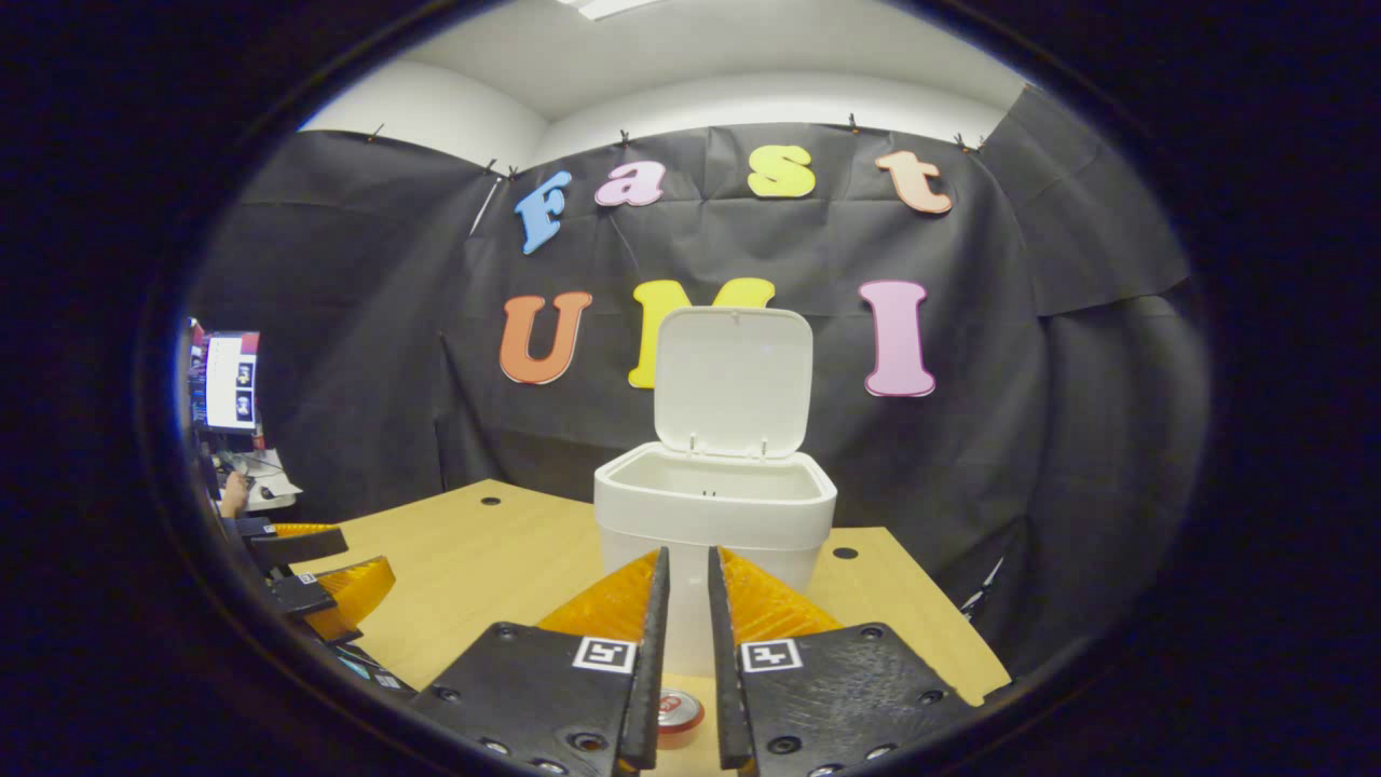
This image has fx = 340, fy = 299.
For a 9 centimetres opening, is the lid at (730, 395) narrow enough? no
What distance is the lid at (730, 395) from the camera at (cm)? ~42.9 centimetres
